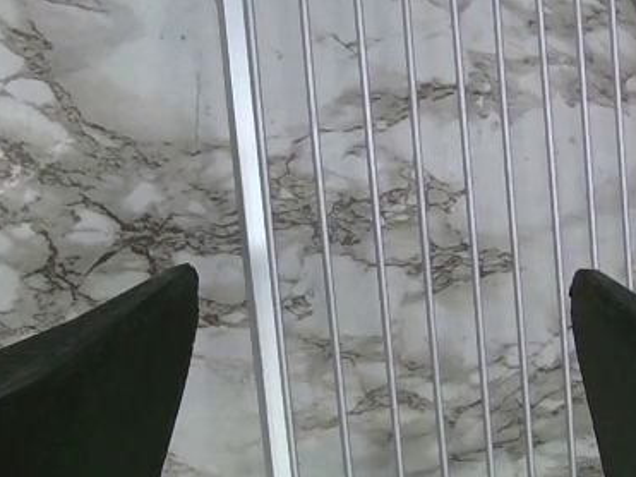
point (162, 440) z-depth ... 0.136 metres
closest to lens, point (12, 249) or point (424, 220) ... Point (12, 249)
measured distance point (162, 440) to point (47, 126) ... 0.199 metres
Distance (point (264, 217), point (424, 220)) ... 0.136 metres
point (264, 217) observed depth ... 0.233 metres
